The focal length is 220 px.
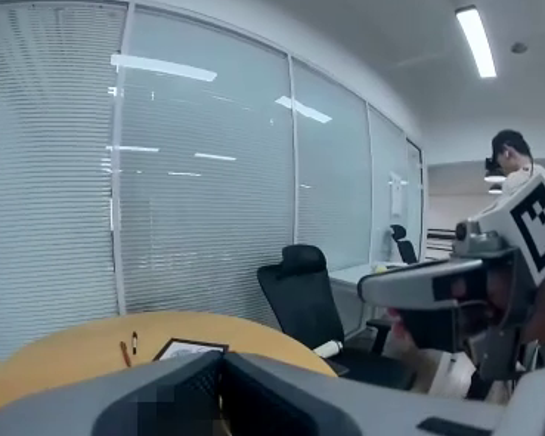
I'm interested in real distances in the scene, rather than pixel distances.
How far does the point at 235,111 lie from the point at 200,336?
46.04 inches

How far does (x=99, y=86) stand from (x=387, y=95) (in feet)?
10.218

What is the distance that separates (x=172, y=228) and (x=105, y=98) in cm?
69.3

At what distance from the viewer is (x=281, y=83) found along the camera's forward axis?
147.6 centimetres

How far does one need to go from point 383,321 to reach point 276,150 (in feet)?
3.840

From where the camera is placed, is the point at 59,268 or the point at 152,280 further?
the point at 152,280

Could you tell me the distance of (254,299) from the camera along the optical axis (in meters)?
1.292

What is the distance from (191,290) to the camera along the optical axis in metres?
1.032

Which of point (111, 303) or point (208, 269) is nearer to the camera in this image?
point (111, 303)

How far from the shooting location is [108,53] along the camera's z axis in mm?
769

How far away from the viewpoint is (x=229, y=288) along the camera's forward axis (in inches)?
46.45

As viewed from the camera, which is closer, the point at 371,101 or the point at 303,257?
the point at 303,257

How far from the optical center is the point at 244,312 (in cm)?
124.3

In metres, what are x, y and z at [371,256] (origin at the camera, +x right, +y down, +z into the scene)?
(1.003, 0.365, 2.222)

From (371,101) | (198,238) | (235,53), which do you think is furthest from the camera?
(371,101)

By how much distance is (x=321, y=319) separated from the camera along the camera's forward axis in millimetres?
1203

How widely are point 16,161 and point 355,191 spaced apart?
2.268 meters

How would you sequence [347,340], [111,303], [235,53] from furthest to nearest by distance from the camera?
[347,340]
[235,53]
[111,303]

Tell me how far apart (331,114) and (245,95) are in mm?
851

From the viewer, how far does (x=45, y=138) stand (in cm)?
60.2

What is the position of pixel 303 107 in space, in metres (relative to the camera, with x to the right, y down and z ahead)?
(0.246, -0.807, 1.604)

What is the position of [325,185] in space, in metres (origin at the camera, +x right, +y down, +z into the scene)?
(0.402, -0.246, 1.724)

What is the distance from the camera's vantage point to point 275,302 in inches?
43.92
